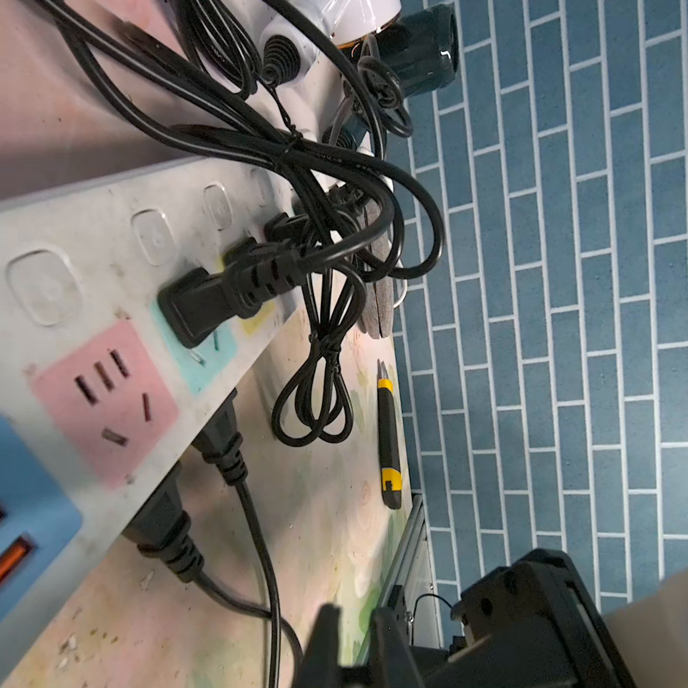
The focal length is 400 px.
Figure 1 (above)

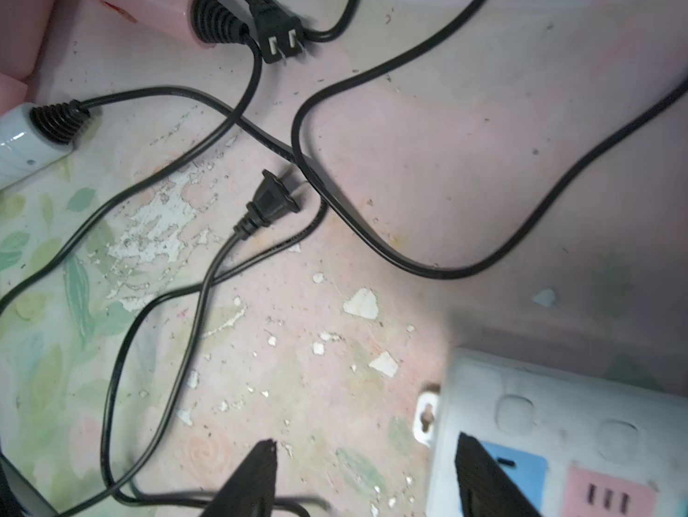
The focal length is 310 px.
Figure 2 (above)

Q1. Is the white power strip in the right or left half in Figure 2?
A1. right

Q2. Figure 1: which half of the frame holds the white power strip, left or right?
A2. left

